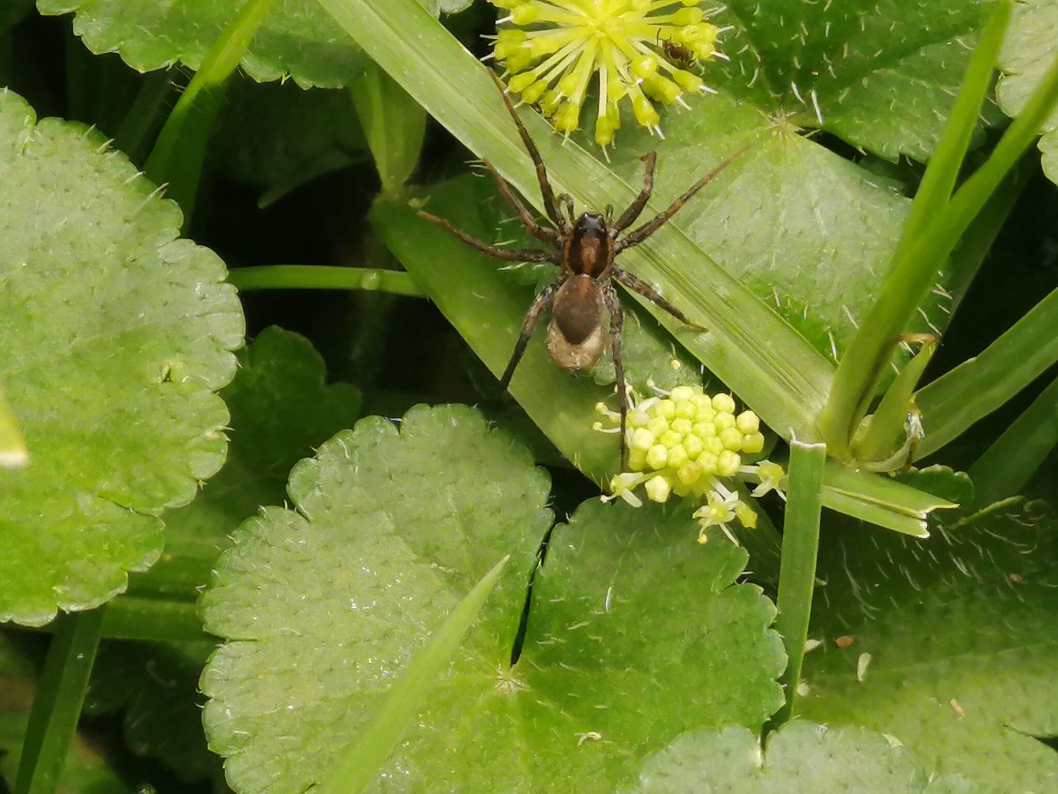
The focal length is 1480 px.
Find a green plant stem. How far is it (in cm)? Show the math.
Location: (798, 561)
Endpoints: (783, 722), (808, 445)
Span in the image = sqrt((808 - 783)^2 + (722 - 445)^2) = 278 px
Actual span: about 1.5 cm
Distance = focal length * actual span / span in the image = 1480 * 1.5 / 278 = 8.0 cm
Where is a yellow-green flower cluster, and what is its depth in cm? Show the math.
Location: (693, 454)
Endpoints: (596, 408), (780, 490)
Span in the image = sqrt((780 - 596)^2 + (490 - 408)^2) = 201 px
Actual span: about 1.1 cm
Distance = focal length * actual span / span in the image = 1480 * 1.1 / 201 = 8.1 cm
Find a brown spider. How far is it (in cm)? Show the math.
Location: (581, 265)
Endpoints: (492, 74), (622, 461)
Span in the image = sqrt((622 - 492)^2 + (461 - 74)^2) = 408 px
Actual span: about 2.4 cm
Distance = focal length * actual span / span in the image = 1480 * 2.4 / 408 = 8.7 cm
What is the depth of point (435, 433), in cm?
8.4
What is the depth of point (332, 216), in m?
0.100
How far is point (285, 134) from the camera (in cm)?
9.5
